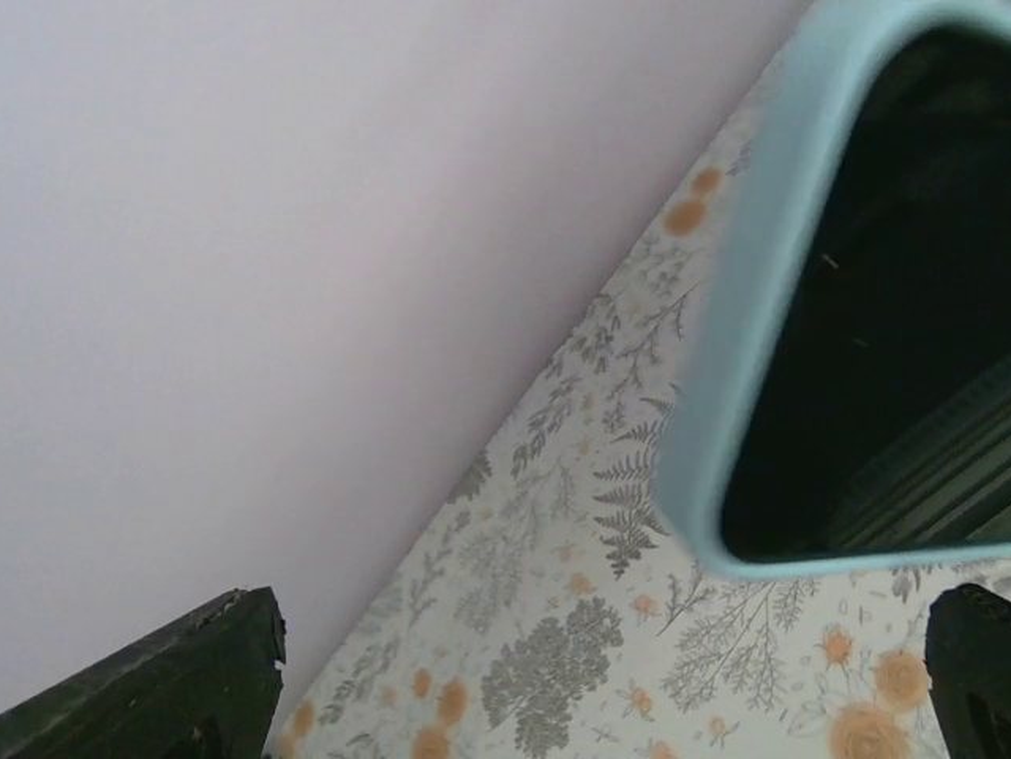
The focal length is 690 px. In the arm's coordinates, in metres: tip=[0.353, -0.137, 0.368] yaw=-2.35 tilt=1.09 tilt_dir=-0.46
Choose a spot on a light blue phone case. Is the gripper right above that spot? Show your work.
Light blue phone case: at (853, 35)
Where the gripper would land: (961, 755)
Gap right in the image ≈ 0.053 m, ignoring height (the point only appears left of the landing spot because of the viewpoint)
Gap up in the image ≈ 0.045 m
Image right, in the arm's axes = (cos(yaw), sin(yaw)) = (cos(-2.35), sin(-2.35)) = (-0.703, -0.711)
Image up, in the arm's axes = (-sin(yaw), cos(yaw)) = (0.711, -0.703)
Move = gap right * image right + gap up * image up = 0.053 * (-0.703, -0.711) + 0.045 * (0.711, -0.703) = (-0.005, -0.069) m
Goal = tip + move = (0.353, -0.137) + (-0.005, -0.069) = (0.348, -0.206) m
Distance to move = sqrt((-0.005)^2 + (-0.069)^2) = 0.069 m
Lined up (within 0.02 m)? 0.069 >= 0.02, so no
